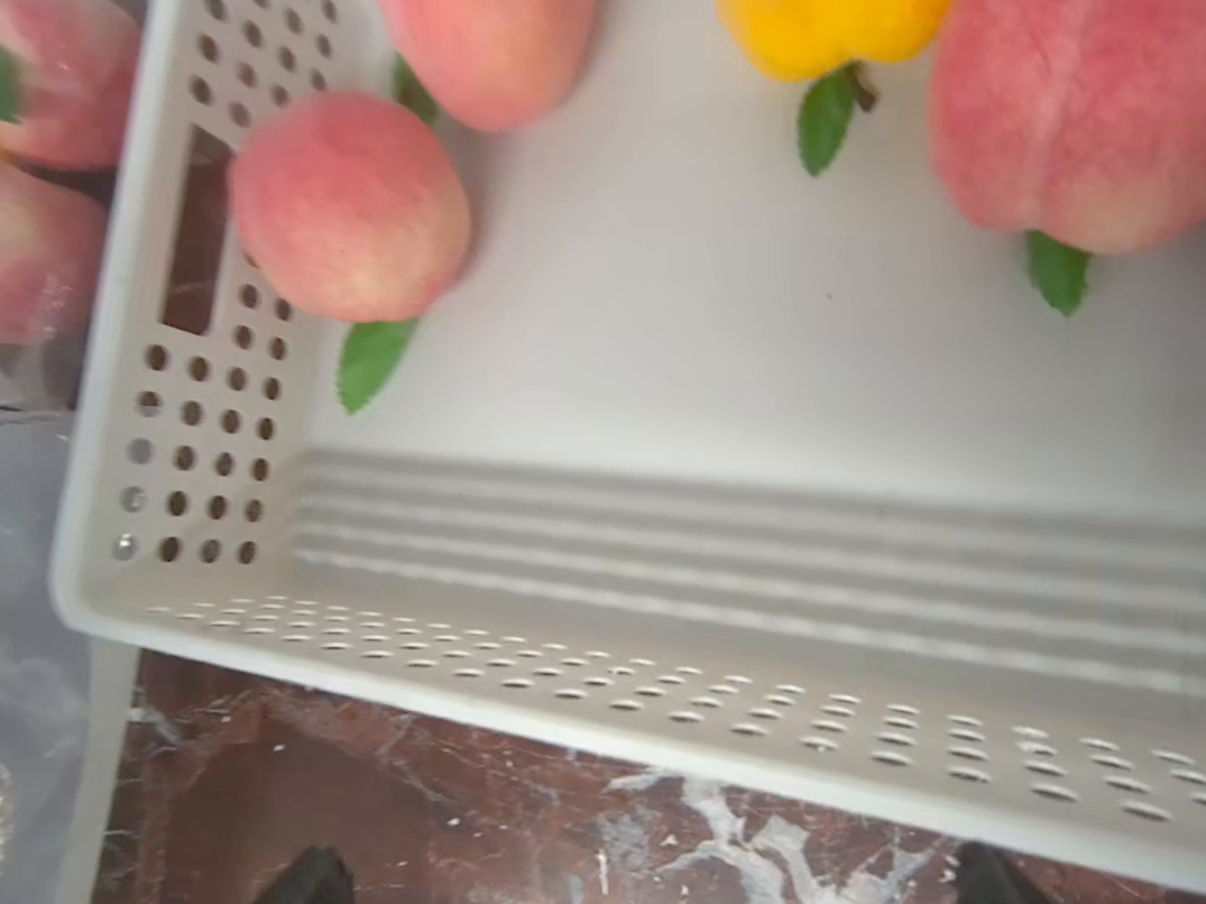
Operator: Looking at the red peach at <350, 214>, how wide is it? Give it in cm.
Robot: 7.1 cm.
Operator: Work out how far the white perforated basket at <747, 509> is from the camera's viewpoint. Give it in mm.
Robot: 240 mm.
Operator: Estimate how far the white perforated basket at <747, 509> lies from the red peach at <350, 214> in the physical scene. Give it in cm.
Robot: 15.1 cm.
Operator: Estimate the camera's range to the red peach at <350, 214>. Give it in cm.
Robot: 23.6 cm.
